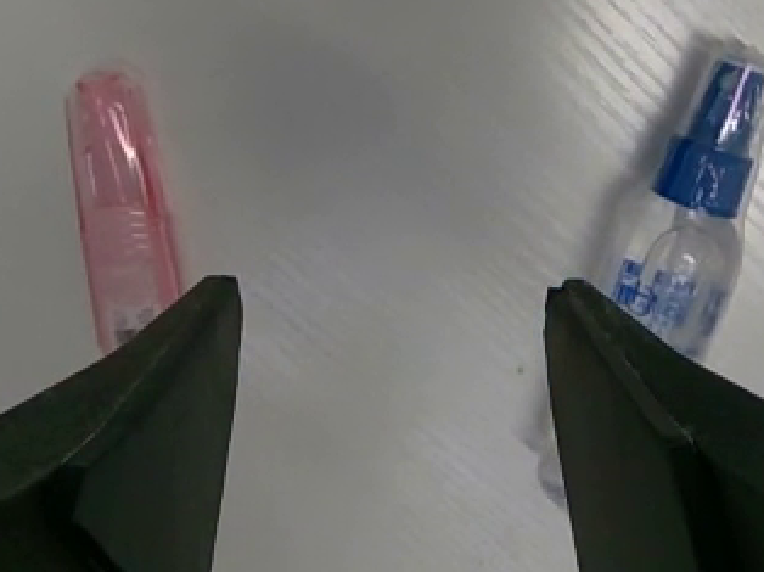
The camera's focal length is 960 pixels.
In this photo, which edge of the pink marker at (125,215) faces toward the blue cap at (709,166): left or right? right
Sweeping a sheet leftward across the whole view, which ends up covered last: the blue cap at (709,166) or the pink marker at (125,215)? the pink marker
